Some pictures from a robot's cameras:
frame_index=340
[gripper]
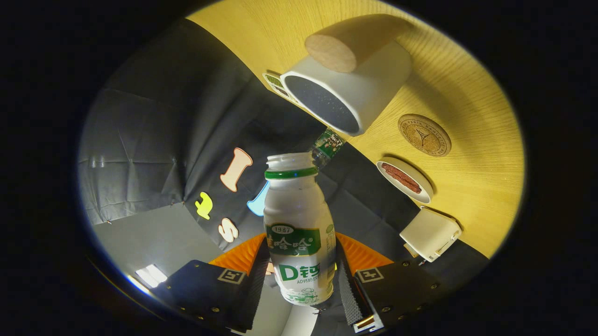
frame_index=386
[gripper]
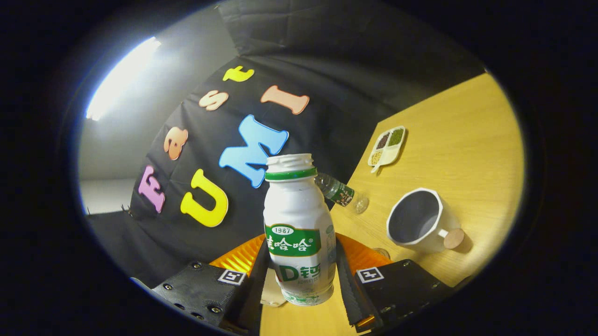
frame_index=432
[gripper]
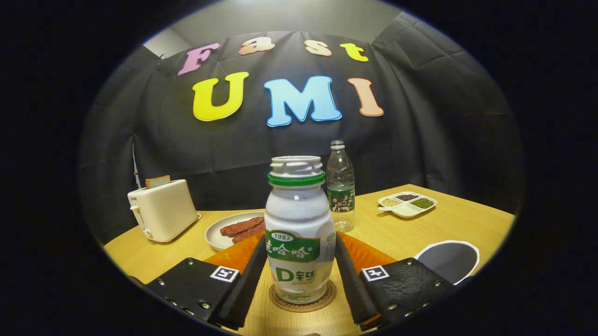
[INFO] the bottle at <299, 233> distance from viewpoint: 9.1cm
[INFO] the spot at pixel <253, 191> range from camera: 65.3cm
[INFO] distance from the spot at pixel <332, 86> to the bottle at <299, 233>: 81.8cm
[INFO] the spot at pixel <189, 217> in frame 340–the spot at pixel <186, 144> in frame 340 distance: 77.8cm
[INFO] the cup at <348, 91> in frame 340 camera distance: 7.4cm
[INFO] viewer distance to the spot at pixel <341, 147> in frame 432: 32.7cm
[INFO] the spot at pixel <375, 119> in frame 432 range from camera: 70.8cm
